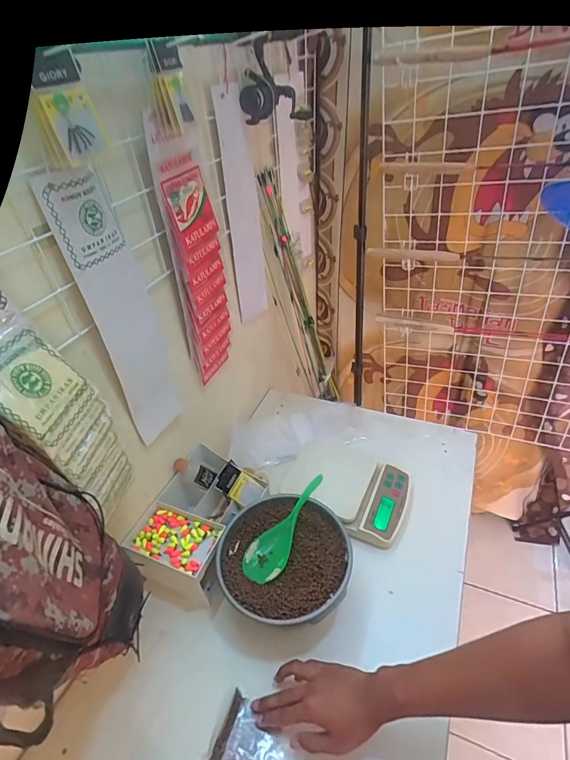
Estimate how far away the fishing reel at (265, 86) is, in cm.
69.5
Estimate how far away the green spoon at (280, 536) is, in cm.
65.1
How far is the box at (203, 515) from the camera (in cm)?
73.7
